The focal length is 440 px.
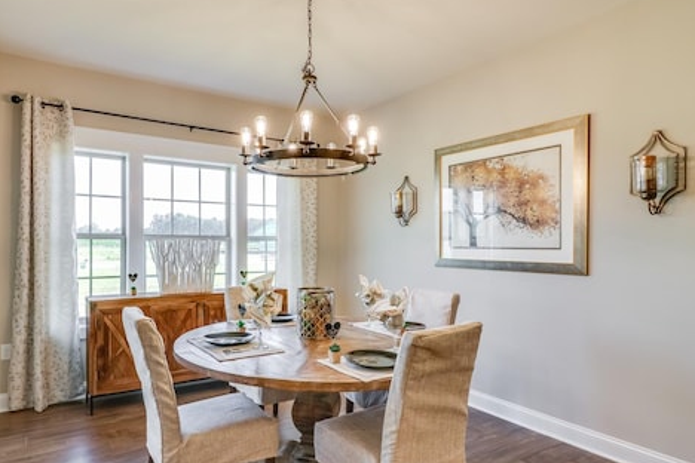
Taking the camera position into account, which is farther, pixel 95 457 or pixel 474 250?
pixel 474 250

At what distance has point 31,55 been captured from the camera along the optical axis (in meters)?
3.21

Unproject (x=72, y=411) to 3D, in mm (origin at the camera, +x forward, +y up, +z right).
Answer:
(3175, -1380, -2108)

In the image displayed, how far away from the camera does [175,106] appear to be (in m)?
3.97

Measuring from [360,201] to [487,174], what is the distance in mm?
1588

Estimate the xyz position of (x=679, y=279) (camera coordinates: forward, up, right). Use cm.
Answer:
(263, -27, 182)

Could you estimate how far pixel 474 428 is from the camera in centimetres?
323

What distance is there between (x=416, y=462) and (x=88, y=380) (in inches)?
106

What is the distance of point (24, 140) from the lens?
3150 mm

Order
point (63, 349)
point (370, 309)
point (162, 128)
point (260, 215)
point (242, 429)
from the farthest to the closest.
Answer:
1. point (260, 215)
2. point (162, 128)
3. point (63, 349)
4. point (370, 309)
5. point (242, 429)

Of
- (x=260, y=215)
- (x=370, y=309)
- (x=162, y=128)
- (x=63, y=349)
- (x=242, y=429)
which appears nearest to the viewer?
(x=242, y=429)

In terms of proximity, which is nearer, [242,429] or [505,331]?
[242,429]

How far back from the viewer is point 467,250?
3699 mm

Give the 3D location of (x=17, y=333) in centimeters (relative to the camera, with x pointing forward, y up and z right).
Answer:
(310, -77, -249)

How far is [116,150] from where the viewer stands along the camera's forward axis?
12.1 feet

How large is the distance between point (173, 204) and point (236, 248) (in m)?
0.76

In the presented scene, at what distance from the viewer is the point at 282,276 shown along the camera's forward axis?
4641mm

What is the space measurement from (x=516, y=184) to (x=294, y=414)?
2.26m

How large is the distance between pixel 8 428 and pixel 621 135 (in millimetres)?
4438

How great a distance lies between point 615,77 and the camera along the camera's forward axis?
289 cm

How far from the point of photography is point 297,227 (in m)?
4.67

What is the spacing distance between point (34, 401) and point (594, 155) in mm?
4317

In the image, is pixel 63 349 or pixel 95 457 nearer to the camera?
pixel 95 457
